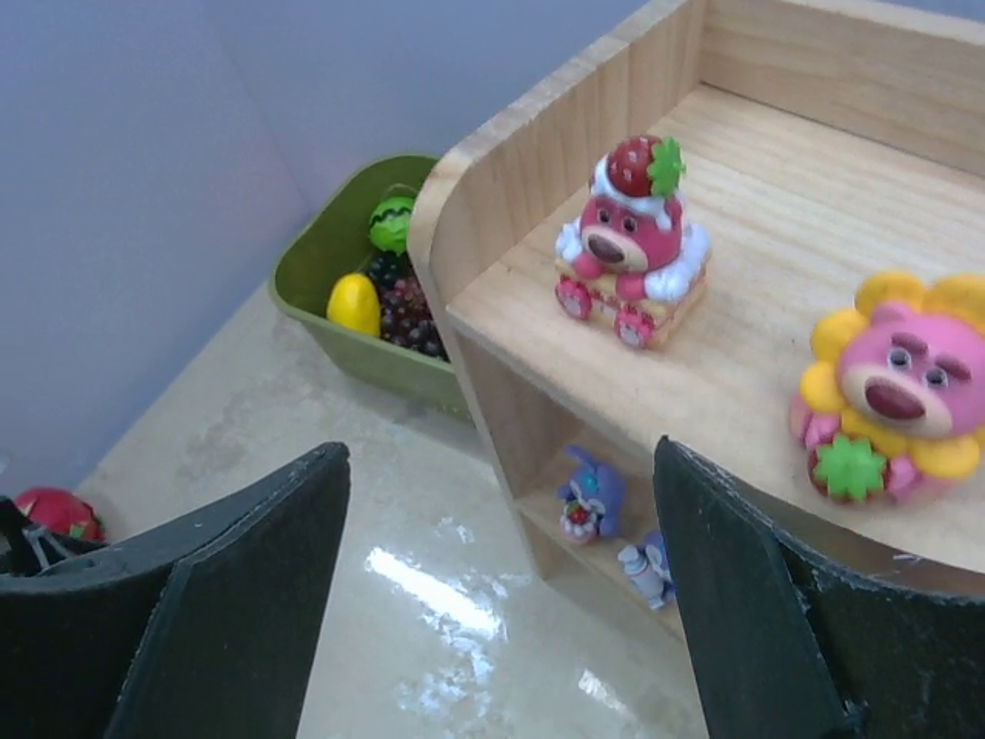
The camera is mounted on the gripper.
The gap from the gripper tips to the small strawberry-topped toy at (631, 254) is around 0.091 m.
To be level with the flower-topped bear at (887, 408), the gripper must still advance 0.014 m.
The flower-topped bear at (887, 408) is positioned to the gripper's right.
